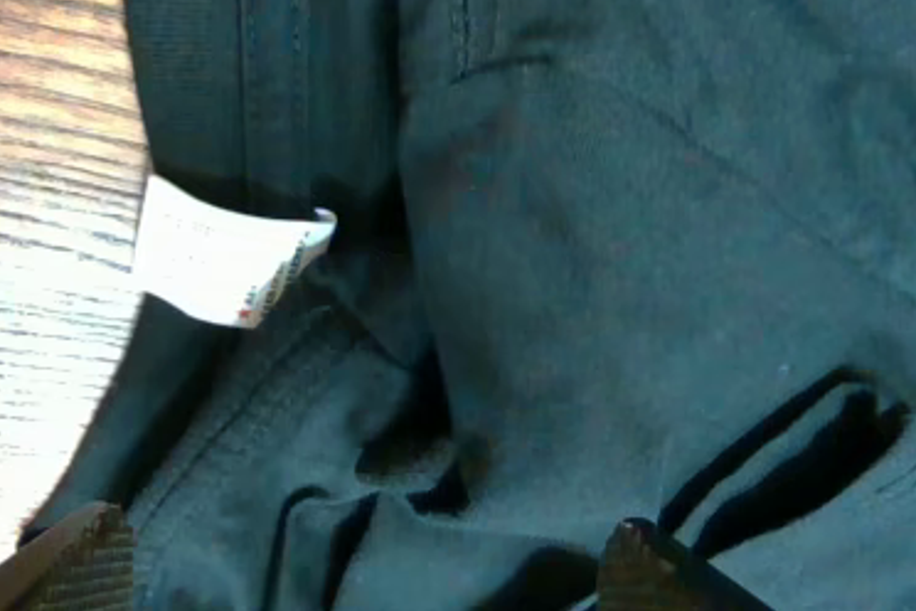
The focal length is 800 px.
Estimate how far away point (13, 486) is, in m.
0.176
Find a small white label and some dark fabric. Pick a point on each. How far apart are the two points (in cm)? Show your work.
Small white label: pixel (217, 259), depth ~ 14.7 cm
Dark fabric: pixel (695, 80), depth ~ 14.2 cm
Offset in the image plane ~ 9.2 cm
Depth offset = 14.7 - 14.2 = 0.5 cm
Total distance = sqrt(offset in the image plane**2 + depth offset**2) = sqrt(9.2**2 + 0.5**2) = 9.2 cm
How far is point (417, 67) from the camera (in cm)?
13.5
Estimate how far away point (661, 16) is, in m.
0.135
